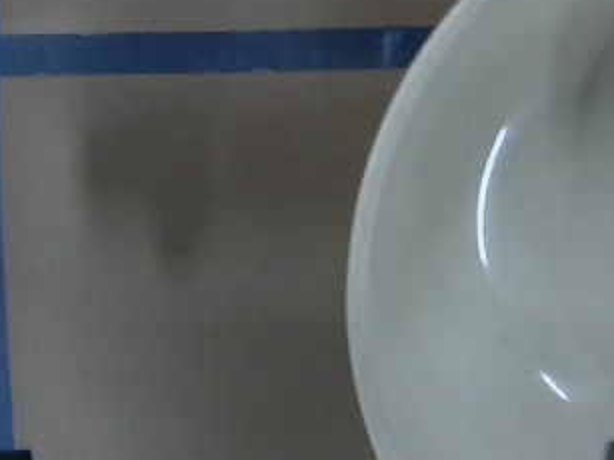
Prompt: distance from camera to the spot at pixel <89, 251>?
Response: Approximately 0.223 m

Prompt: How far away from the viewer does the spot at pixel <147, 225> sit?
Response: Approximately 0.222 m

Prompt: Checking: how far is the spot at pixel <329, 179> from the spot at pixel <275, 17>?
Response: Approximately 0.041 m

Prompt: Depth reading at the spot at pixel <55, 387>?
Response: Approximately 0.230 m

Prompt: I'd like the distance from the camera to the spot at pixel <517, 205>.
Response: Approximately 0.225 m

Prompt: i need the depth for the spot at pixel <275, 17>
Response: Approximately 0.215 m

